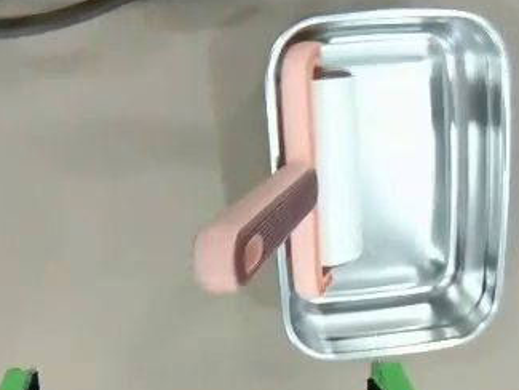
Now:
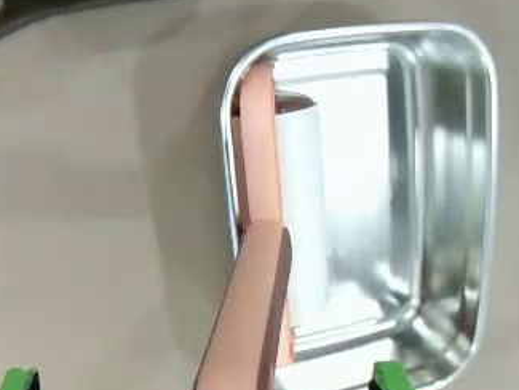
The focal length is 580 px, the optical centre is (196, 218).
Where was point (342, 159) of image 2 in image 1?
[386, 132]
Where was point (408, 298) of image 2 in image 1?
[444, 266]
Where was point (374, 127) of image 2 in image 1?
[415, 106]
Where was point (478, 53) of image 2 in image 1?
[491, 38]
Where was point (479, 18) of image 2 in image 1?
[516, 18]
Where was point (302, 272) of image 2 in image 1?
[333, 216]
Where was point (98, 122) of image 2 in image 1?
[182, 85]
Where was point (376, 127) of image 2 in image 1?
[416, 107]
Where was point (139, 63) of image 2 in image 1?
[217, 40]
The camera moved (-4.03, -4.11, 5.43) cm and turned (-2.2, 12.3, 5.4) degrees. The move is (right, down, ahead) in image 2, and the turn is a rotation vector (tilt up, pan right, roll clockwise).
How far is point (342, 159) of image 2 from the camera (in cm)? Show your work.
Match in image 1: (386, 132)
Lens distortion: too large to triangulate
Depth by eye ~ 28.9 cm
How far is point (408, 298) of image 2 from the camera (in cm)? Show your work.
Match in image 1: (444, 266)
Lens distortion: too large to triangulate
Depth by eye ~ 32.0 cm
